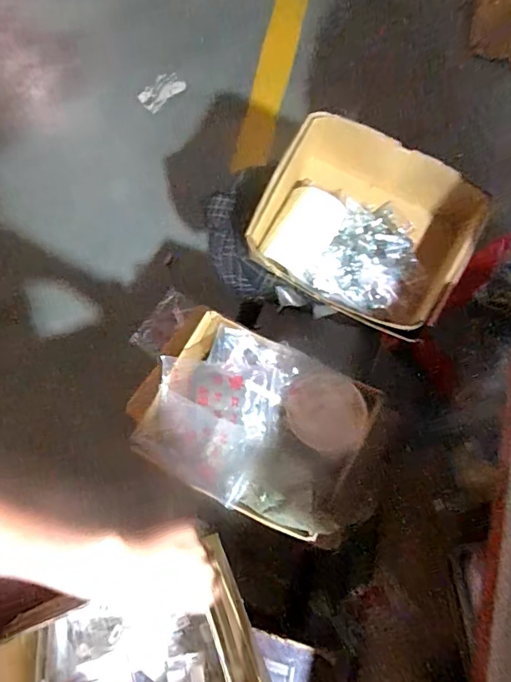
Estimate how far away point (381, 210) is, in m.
0.65
